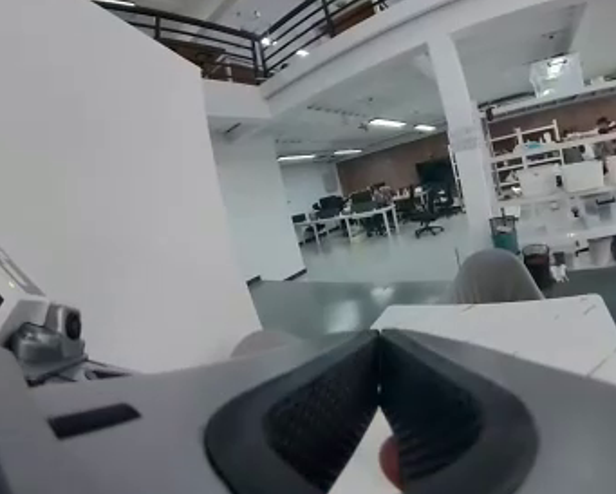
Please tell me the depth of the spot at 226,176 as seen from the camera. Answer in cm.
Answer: 460 centimeters.
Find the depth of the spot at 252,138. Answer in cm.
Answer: 487 centimeters.
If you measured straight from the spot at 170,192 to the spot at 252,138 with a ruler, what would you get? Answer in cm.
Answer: 410 centimeters.
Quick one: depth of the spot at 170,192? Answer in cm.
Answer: 119 centimeters.
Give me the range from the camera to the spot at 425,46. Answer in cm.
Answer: 189 centimeters.
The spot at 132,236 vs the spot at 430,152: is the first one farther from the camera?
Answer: No.
